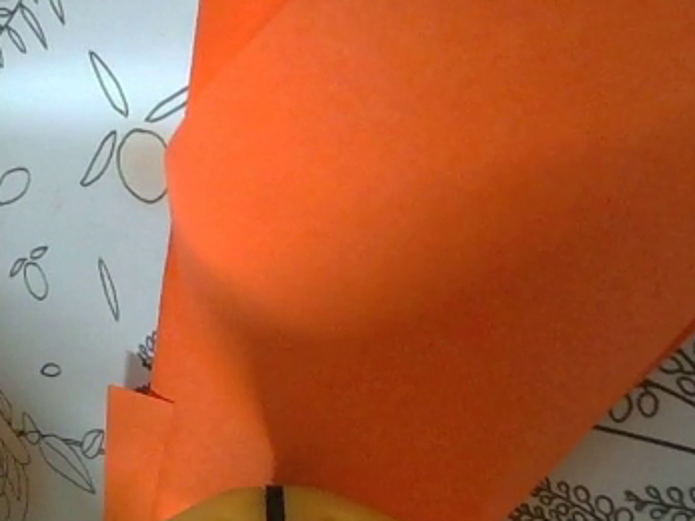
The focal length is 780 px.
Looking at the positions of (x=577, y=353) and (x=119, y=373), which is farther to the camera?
(x=119, y=373)

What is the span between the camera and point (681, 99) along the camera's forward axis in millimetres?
66

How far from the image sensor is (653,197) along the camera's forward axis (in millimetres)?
69

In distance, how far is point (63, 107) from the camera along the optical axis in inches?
3.93

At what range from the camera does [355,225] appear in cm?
8.0

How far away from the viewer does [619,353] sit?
7.4cm

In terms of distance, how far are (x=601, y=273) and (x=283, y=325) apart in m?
0.033

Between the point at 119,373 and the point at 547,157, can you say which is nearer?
the point at 547,157

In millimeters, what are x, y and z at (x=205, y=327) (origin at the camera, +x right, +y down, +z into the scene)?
(-17, 8, 94)

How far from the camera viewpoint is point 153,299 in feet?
0.326

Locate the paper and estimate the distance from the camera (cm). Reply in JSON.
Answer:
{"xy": [523, 131], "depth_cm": 7.1}

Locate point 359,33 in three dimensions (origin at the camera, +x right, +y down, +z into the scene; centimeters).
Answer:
(0.1, -2.2, 7.6)

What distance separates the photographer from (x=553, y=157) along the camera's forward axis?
2.78 inches

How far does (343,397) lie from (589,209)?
0.032m

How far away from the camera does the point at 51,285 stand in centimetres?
10.8

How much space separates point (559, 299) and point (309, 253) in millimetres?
25

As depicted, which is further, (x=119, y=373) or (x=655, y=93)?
(x=119, y=373)
